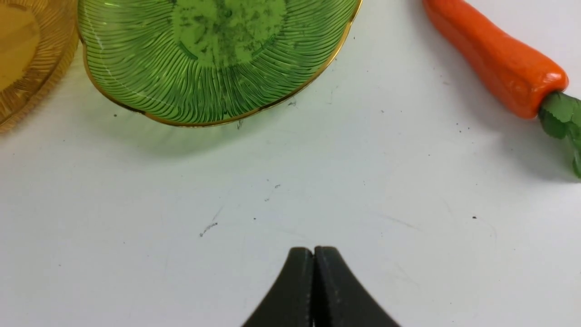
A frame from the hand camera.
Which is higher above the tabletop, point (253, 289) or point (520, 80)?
point (520, 80)
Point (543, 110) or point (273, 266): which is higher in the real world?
point (543, 110)
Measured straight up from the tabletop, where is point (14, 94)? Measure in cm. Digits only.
1.8
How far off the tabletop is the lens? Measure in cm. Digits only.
30.6
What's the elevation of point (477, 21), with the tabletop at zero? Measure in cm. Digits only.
2.7
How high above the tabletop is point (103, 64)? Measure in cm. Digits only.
3.1
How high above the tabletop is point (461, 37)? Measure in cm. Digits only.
1.9
